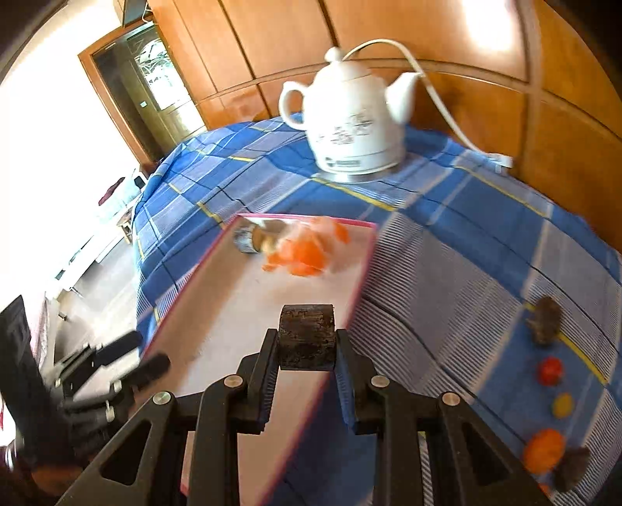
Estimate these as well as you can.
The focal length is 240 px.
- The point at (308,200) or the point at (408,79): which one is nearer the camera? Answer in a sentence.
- Pretty sure it's the point at (408,79).
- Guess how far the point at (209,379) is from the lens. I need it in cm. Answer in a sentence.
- That's 20.4 centimetres.
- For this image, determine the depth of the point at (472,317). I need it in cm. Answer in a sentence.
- The depth is 17.3 centimetres.
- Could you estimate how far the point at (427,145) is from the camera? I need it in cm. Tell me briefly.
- About 34.5 centimetres.
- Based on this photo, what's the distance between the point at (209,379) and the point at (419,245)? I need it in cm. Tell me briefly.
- Straight line: 24.8 centimetres.
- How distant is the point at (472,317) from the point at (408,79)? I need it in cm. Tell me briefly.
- 28.5 centimetres or so.
